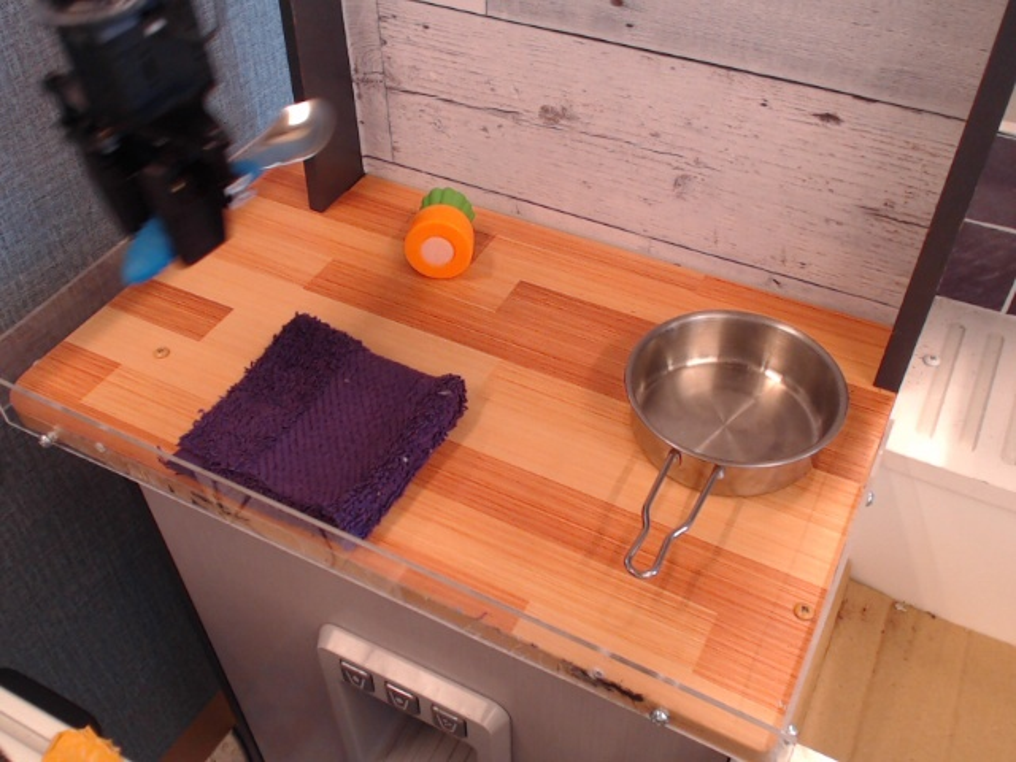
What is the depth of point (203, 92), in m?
0.389
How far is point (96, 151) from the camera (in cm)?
39.6
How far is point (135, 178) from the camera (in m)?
0.419
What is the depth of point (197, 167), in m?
0.384
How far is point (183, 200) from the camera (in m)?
0.387
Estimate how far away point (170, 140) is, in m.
0.367
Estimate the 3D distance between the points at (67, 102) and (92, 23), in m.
0.064
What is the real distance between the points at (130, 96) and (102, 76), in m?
0.012
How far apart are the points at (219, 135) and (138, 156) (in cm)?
5.1
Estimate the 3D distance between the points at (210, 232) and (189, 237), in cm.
1.8
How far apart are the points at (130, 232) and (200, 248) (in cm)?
3.6
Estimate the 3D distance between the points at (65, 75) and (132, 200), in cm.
5.7
